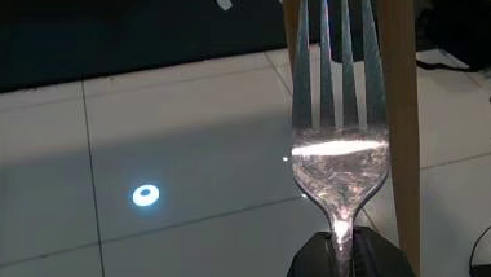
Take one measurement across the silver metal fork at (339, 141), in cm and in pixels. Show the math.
Real size ~ 2.3 cm
Edge pixels: (293, 141), (388, 141)
Size in the image = 388 - 293 = 95 px
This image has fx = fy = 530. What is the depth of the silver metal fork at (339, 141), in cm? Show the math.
Distance = focal length * real size / size in the image = 530 * 2.3 / 95 = 12.8 cm
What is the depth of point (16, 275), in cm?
99.9
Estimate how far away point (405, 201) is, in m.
0.846
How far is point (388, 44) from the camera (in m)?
0.688
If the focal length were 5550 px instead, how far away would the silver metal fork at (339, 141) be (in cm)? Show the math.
Distance = focal length * real size / size in the image = 5550 * 2.3 / 95 = 134.4 cm
